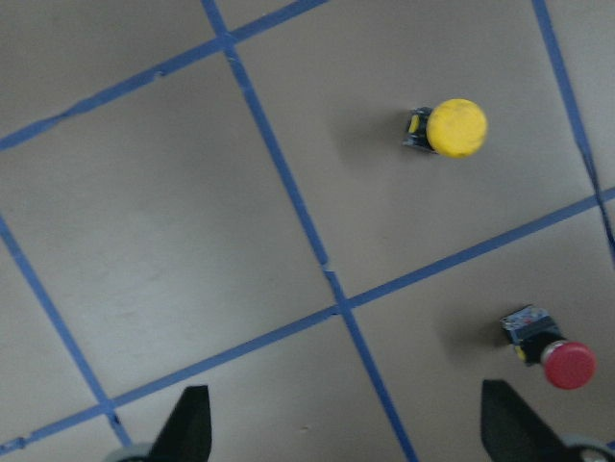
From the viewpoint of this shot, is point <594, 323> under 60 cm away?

Yep

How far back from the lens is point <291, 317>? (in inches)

Approx. 15.8 in

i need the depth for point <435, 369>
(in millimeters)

Approx. 416 mm

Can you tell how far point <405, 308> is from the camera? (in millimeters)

Approx. 403 mm

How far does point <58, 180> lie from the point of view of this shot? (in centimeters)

Approx. 37.1 cm

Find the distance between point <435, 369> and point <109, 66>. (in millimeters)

Approx. 387 mm

